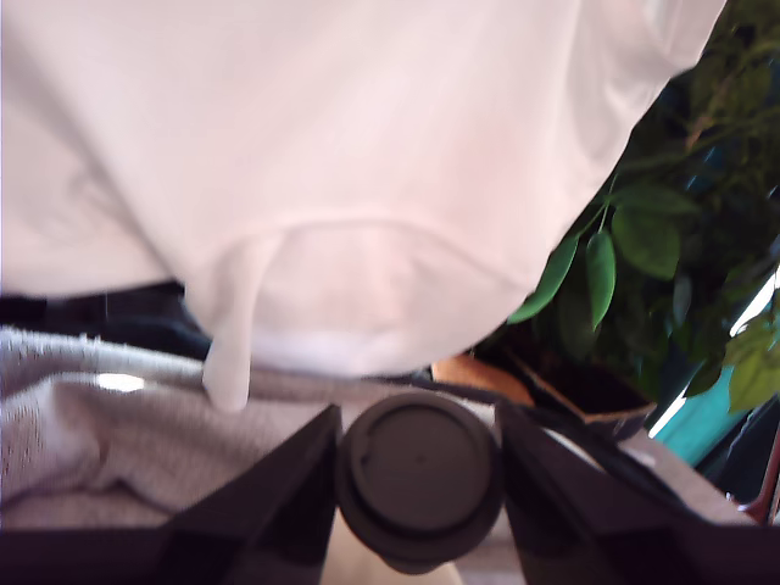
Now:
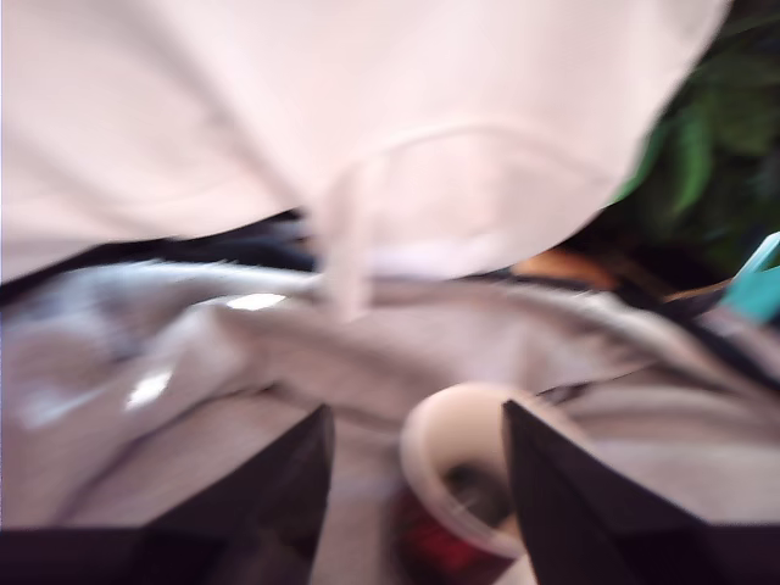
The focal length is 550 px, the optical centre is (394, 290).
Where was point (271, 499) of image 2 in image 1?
on the gripper
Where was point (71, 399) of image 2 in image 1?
out of view
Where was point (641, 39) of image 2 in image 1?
[551, 156]
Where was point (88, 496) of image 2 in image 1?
out of view
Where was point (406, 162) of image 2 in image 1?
[304, 243]
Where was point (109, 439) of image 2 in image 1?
out of view
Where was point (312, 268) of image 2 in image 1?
[206, 352]
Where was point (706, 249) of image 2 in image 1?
[624, 374]
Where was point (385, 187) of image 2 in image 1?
[279, 266]
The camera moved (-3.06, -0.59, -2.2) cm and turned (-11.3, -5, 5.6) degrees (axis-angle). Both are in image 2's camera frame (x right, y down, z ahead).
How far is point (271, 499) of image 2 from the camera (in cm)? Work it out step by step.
Match in image 1: it moves with the camera, so can't triangulate
Depth by eye ≈ 9.1 cm
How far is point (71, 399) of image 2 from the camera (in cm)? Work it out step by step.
Match in image 1: out of view, so can't triangulate
Depth by eye ≈ 26.8 cm
